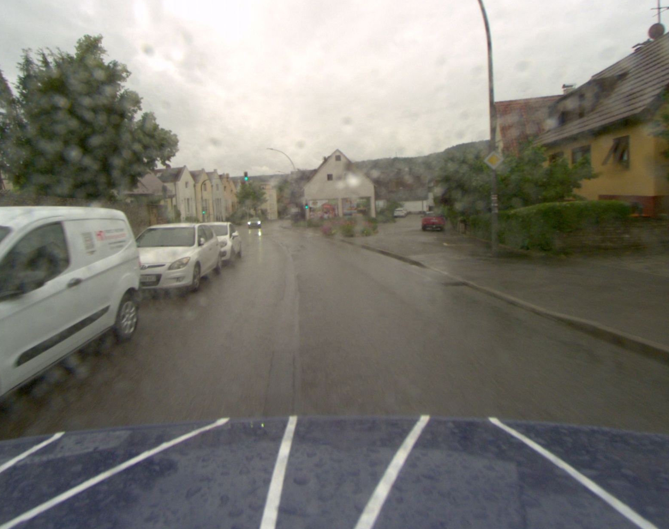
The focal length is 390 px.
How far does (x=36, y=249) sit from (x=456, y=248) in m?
14.3

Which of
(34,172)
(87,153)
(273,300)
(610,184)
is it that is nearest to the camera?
(273,300)

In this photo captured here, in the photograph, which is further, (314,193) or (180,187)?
(180,187)

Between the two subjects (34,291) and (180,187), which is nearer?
(34,291)

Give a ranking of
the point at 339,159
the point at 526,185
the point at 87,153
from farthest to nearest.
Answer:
the point at 339,159
the point at 526,185
the point at 87,153

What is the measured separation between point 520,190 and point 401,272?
21.4 ft

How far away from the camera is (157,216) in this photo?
1662cm

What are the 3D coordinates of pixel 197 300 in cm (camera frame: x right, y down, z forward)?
(-290, 74, 798)

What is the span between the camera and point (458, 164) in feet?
59.8

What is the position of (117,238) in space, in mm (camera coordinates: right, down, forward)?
(-2885, -336, 4852)

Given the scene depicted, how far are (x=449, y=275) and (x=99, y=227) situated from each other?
8.36 metres

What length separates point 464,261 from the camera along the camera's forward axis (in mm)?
11929

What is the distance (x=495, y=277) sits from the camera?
960 cm

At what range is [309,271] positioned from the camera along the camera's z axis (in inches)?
455

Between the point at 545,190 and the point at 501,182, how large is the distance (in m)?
1.41

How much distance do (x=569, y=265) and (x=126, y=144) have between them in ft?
47.3

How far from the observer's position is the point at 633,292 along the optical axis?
746 centimetres

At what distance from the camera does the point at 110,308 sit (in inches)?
175

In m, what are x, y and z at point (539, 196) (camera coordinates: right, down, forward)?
(6.90, -2.41, 14.05)

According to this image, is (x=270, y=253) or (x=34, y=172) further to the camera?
(x=270, y=253)

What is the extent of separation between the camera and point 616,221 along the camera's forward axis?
36.4 ft

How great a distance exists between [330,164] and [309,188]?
4084 mm

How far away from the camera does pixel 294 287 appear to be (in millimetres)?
9239
